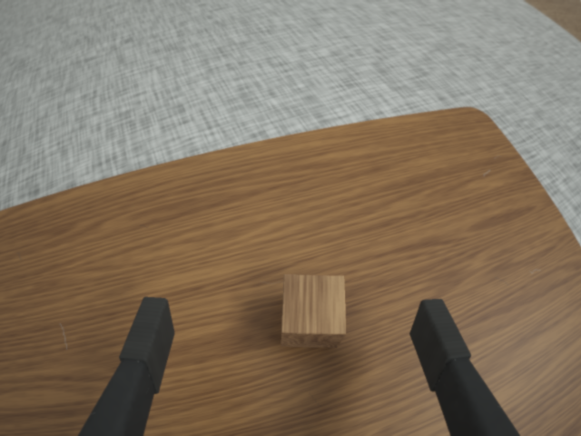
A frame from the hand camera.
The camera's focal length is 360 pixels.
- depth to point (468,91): 27cm
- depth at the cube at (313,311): 14cm
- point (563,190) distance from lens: 22cm
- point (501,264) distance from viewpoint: 18cm
